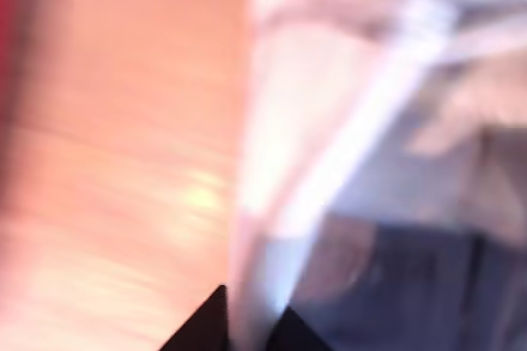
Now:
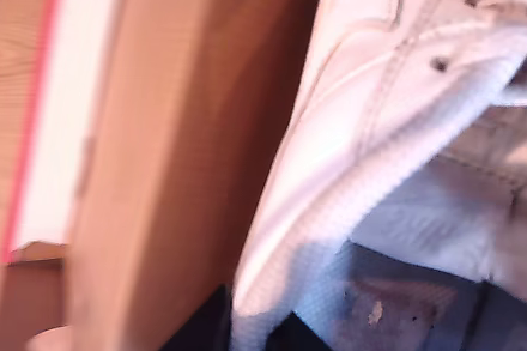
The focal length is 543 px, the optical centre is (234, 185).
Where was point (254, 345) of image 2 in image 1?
moved
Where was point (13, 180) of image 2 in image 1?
out of view
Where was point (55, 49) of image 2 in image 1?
out of view
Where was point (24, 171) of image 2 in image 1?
out of view
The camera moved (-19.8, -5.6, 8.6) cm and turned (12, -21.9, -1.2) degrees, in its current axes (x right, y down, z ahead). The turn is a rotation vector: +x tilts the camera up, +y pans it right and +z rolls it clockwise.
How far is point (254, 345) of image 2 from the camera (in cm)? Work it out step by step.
In image 1: it moved, so can't triangulate
Estimated depth ≈ 10.2 cm
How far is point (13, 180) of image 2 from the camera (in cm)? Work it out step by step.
In image 1: out of view, so can't triangulate
Estimated depth ≈ 44.9 cm
